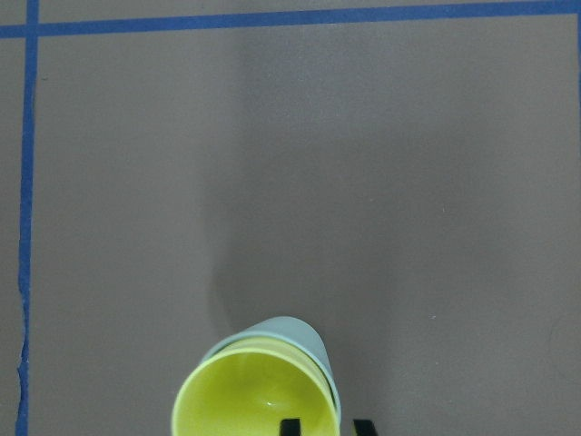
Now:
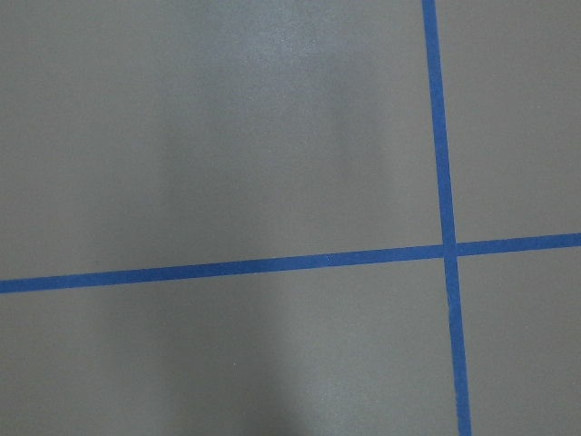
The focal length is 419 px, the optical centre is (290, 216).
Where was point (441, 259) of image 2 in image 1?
[572, 17]
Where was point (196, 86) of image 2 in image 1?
out of view
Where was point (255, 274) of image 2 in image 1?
[366, 25]
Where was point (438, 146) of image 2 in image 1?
out of view
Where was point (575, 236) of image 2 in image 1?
out of view
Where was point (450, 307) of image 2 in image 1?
[579, 69]
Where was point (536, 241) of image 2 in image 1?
out of view
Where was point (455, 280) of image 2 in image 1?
out of view
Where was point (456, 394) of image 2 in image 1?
[579, 165]
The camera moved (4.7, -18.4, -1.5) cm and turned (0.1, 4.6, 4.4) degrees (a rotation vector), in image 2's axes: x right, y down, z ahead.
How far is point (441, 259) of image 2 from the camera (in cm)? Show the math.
Match in image 1: (572, 17)
Lens distortion: small
With the camera's turn undone = (572, 17) rotated by (-0.1, -4.6, -4.4) degrees = (510, 8)
Disparity in y = 8 - 259 = -251 px
Pixels from centre = 8 - 216 = -208 px
Depth = (focal length · move down - pixels from centre · move ahead) / disparity = (419 · (-18.4) - (-208) · (-1.5)) / (-251) = (-7709.6 - 312) / (-251) = -8021.6 / (-251) = 32.0 cm
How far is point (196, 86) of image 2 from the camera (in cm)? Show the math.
Match in image 1: out of view, so can't triangulate
Depth ≈ 32.2 cm
